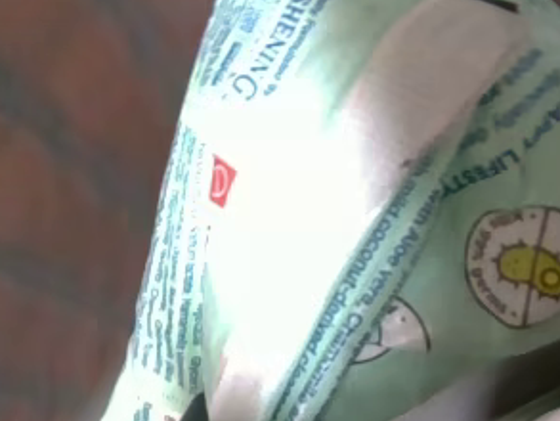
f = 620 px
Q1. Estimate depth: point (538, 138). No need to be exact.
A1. I'd estimate 9 cm.

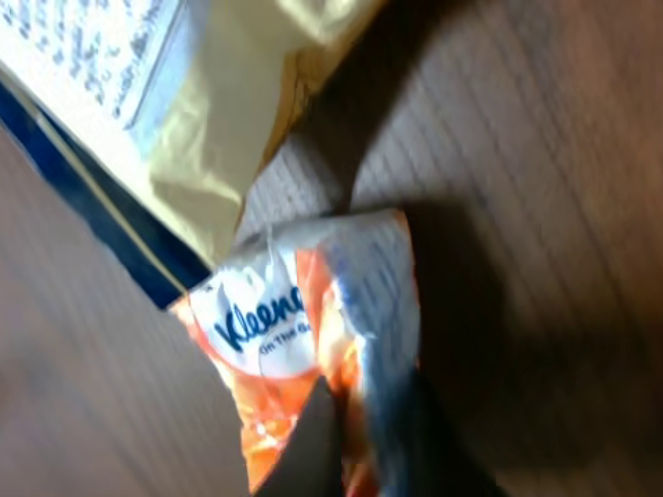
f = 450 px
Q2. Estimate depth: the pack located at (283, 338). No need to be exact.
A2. I'd estimate 9 cm.

